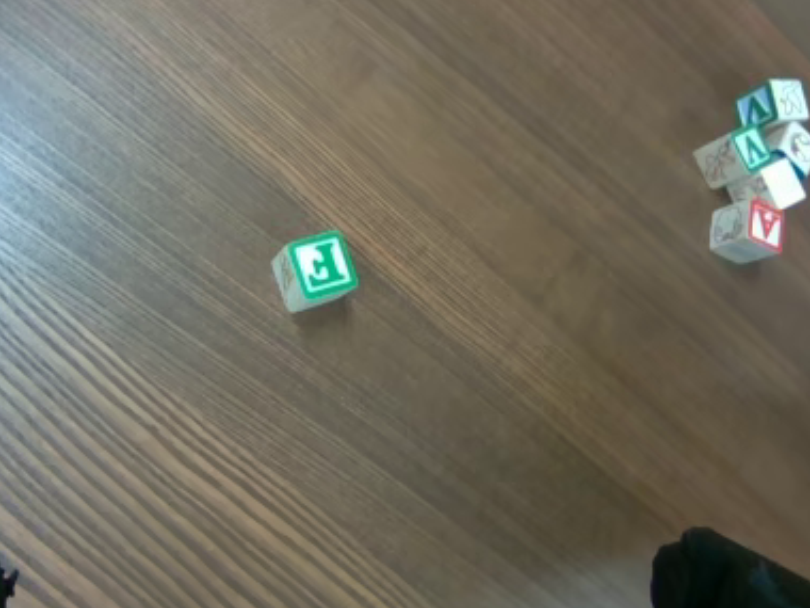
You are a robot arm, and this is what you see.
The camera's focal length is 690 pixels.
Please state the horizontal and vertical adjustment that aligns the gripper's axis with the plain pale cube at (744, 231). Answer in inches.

Go 10.1 inches right and 2.7 inches down.

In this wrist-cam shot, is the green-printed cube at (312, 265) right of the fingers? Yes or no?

no

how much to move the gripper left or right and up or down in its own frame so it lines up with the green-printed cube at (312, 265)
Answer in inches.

You'd move 0.5 inches left and 2.0 inches down.

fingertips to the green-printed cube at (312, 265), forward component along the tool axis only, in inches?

It's 9.4 inches.

